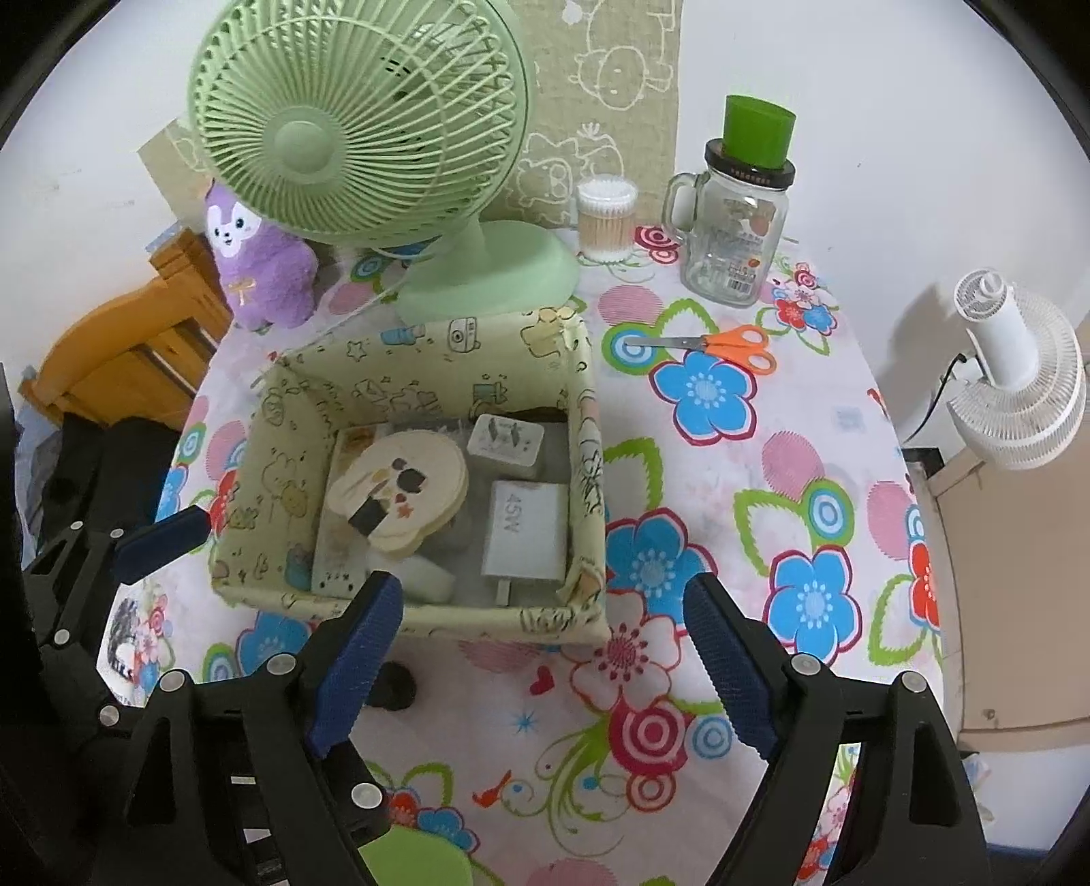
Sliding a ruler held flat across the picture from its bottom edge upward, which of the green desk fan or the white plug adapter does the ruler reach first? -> the white plug adapter
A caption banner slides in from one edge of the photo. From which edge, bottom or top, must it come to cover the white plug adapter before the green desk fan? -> bottom
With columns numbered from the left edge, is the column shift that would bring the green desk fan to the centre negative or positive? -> positive
